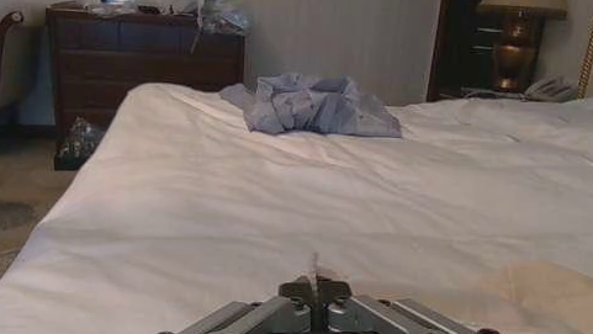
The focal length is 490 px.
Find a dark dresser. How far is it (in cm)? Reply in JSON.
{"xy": [102, 56], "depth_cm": 292.4}
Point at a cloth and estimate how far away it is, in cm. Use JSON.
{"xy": [289, 101], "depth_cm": 116.5}
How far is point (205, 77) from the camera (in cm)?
308.4
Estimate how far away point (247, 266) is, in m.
0.49
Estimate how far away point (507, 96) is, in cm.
246.5
